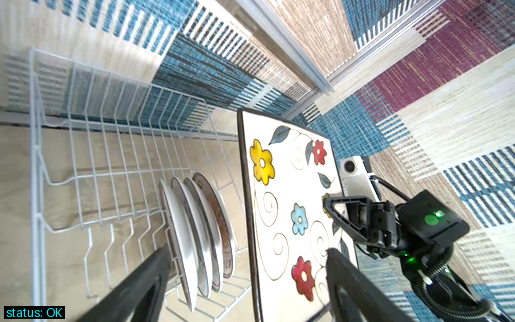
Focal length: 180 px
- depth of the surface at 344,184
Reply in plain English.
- The surface at 344,184 is at a depth of 343 mm.
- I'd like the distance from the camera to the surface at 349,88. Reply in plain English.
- The surface at 349,88 sits 669 mm from the camera.
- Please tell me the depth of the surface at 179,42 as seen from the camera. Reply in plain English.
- The surface at 179,42 has a depth from the camera of 357 mm.
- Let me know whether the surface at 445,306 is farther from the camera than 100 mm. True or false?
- True.
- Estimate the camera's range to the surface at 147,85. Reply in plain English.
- The camera is separated from the surface at 147,85 by 404 mm.
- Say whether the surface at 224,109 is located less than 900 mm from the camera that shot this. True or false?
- True.
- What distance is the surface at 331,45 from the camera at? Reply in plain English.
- The distance from the camera to the surface at 331,45 is 543 mm.
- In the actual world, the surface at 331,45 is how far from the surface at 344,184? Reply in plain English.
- The segment joining the surface at 331,45 and the surface at 344,184 has a length of 420 mm.
